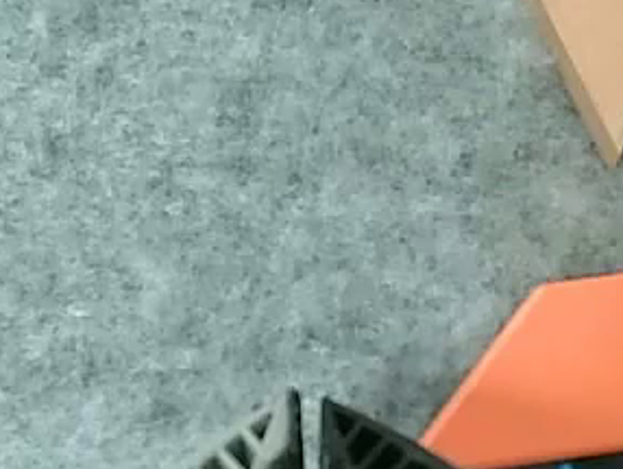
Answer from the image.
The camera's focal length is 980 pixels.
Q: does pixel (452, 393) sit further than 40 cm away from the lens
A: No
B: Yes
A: A
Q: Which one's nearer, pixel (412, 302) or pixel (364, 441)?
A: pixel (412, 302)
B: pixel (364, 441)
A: B
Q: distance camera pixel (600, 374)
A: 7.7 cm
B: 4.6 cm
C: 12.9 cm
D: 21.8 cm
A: C
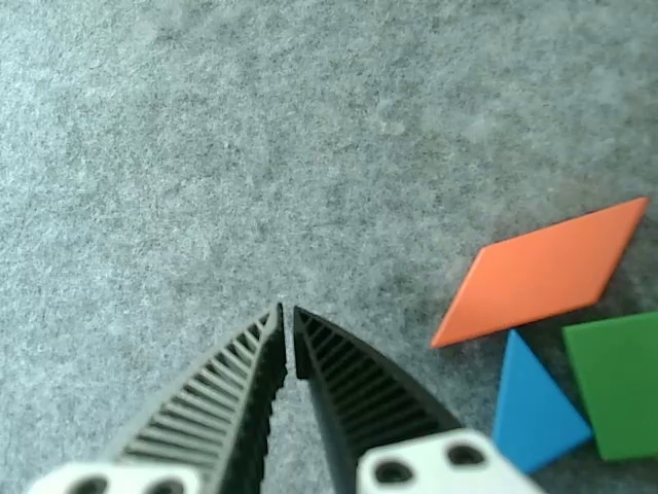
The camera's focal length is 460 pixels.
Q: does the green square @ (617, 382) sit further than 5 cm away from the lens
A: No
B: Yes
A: B
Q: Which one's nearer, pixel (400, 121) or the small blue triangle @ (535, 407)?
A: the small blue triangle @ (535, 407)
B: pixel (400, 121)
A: A
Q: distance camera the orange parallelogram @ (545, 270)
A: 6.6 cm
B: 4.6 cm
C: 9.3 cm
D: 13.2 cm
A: D
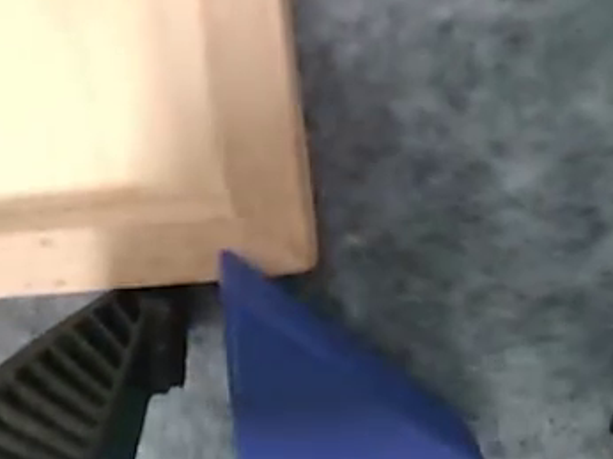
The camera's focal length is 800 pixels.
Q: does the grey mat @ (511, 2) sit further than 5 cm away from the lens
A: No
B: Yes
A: B
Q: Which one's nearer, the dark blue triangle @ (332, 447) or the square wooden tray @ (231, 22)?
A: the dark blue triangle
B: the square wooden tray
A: B
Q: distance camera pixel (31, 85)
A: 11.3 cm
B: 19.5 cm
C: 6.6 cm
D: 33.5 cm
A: A
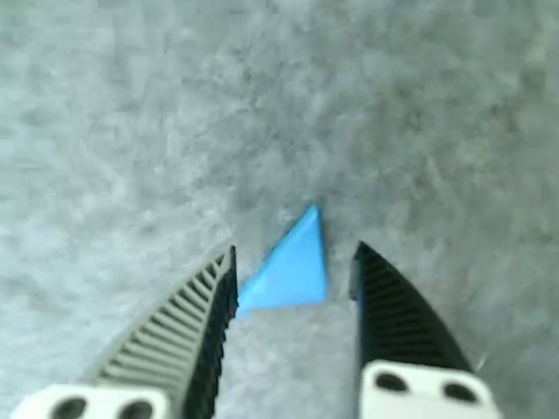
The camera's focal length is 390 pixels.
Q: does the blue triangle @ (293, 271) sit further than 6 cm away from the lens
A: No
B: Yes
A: B
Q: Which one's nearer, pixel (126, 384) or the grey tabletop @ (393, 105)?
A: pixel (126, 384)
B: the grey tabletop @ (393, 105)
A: A
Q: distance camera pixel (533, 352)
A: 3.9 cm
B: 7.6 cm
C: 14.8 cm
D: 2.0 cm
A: C
